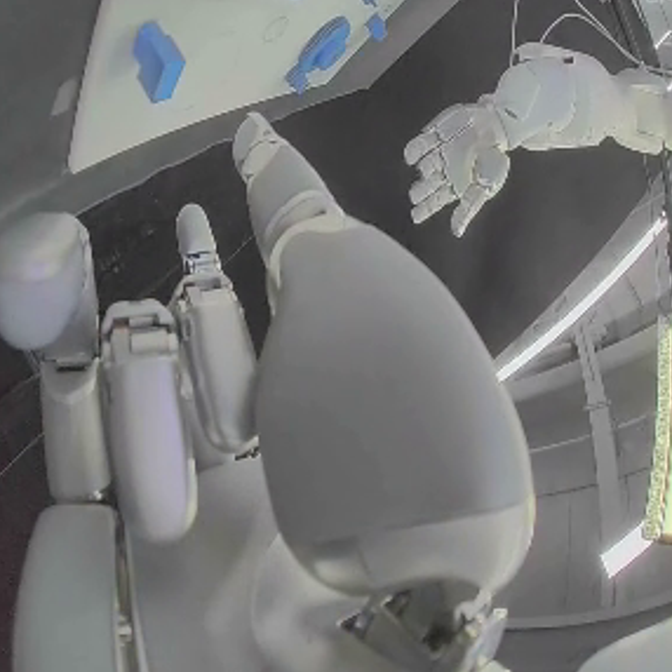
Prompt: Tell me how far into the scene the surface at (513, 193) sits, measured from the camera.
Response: Maybe 103.2 centimeters.

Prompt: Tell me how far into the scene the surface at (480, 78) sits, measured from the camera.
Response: Maybe 67.6 centimeters.

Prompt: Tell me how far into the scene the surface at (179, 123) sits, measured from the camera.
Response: Maybe 20.0 centimeters.

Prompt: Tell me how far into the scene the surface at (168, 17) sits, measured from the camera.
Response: Maybe 9.9 centimeters.

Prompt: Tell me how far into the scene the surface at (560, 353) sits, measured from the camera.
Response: Maybe 289.1 centimeters.

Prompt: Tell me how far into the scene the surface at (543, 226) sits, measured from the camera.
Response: Maybe 110.0 centimeters.

